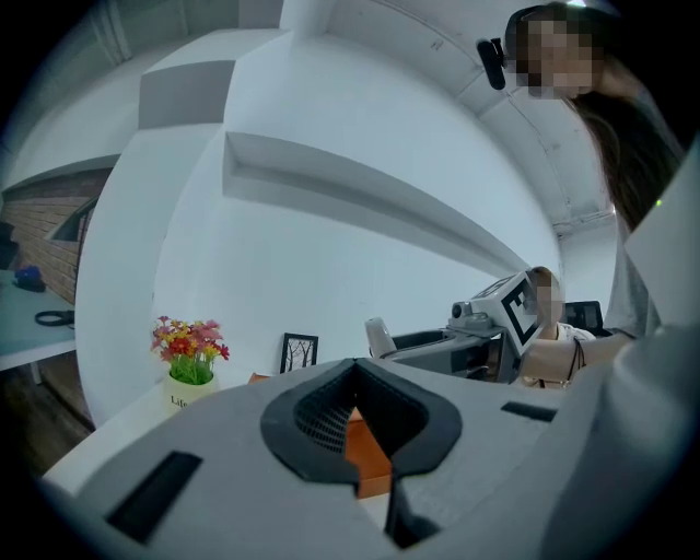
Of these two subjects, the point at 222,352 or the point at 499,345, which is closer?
the point at 499,345

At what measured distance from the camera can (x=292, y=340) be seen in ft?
1.652

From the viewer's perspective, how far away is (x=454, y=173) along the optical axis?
660 millimetres

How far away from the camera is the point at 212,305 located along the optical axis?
436 mm

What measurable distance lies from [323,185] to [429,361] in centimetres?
66.9

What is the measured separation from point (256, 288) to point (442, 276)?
818 mm

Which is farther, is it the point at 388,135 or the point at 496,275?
the point at 496,275

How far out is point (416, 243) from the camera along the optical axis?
0.729 m

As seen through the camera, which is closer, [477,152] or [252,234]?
[252,234]

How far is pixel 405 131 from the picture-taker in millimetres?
579

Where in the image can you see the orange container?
(368, 445)

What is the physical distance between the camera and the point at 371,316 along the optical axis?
2.028ft

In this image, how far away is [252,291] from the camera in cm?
48.6

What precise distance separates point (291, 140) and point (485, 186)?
109.1 cm

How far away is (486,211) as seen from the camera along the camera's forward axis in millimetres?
728

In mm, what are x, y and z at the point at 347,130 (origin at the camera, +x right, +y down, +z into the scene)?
(-13, -530, 475)

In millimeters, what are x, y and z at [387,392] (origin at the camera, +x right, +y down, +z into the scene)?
(18, 57, 72)

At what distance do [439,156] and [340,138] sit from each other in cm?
50.4
